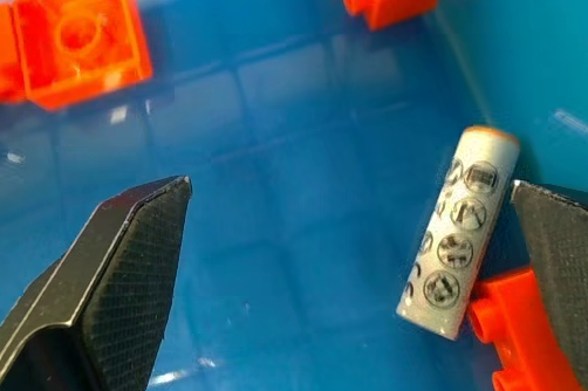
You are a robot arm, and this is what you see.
Query: What is the length of the silver-grey battery at its widest or tallest, whichever is longer? A rough figure will do.
Result: 5 cm
